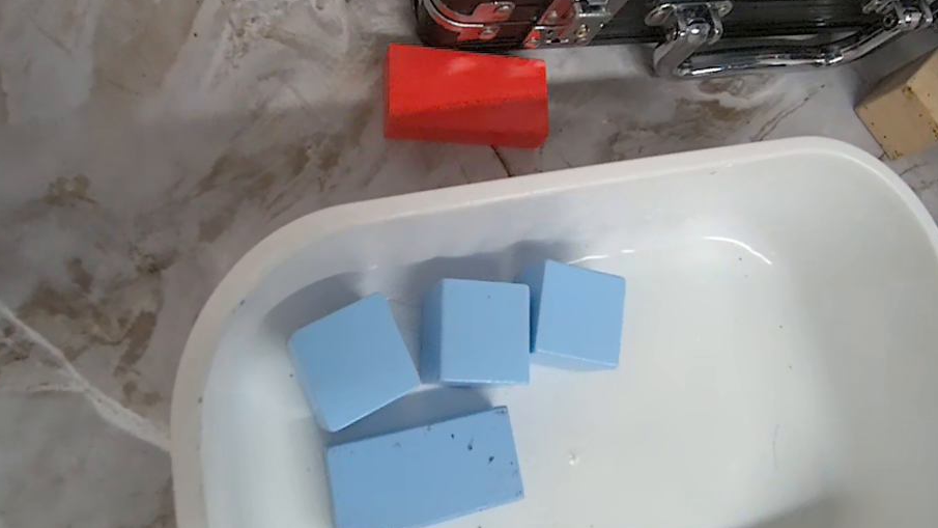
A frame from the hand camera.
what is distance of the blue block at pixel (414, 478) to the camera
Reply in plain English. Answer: The distance from the camera to the blue block at pixel (414, 478) is 21.7 cm.
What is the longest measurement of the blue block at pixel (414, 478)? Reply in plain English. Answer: A ruler laid along the blue block at pixel (414, 478) would read about 5.9 cm.
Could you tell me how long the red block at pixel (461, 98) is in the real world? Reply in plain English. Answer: In real life, the red block at pixel (461, 98) is about 6.0 cm long.
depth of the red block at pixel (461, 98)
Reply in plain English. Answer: The depth of the red block at pixel (461, 98) is 25.0 cm.
